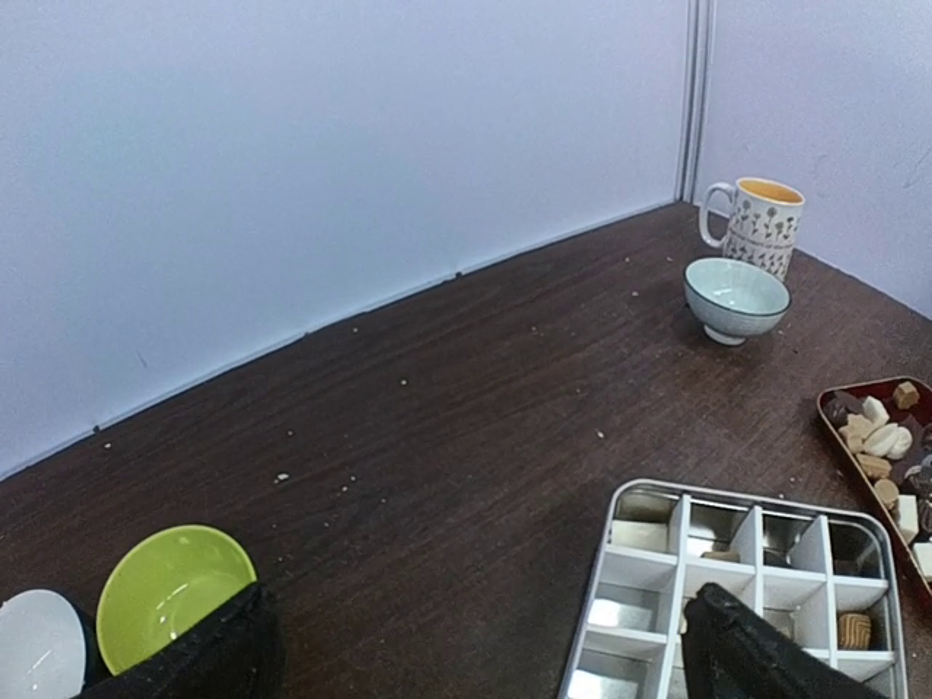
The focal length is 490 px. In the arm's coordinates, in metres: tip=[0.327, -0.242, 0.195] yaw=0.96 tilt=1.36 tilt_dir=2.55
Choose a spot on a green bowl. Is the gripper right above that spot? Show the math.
Green bowl: pixel (176, 575)
Spot straight below the gripper: below the picture
Offset right in the picture: about -0.211 m
Offset up in the picture: about 0.080 m
Picture right, in the arm's axes = (cos(yaw), sin(yaw)) = (cos(0.96), sin(0.96)) = (0.574, 0.819)
Picture up, in the arm's axes = (-sin(yaw), cos(yaw)) = (-0.819, 0.574)
Move = offset right * picture right + offset up * picture up = -0.211 * (0.574, 0.819) + 0.080 * (-0.819, 0.574) = (-0.187, -0.127) m
Target = tip + move = (0.327, -0.242) + (-0.187, -0.127) = (0.140, -0.369) m
Length of the move = sqrt((-0.187)^2 + (-0.127)^2) = 0.226 m
Lined up (within 0.02 m)? 0.226 >= 0.02, so no
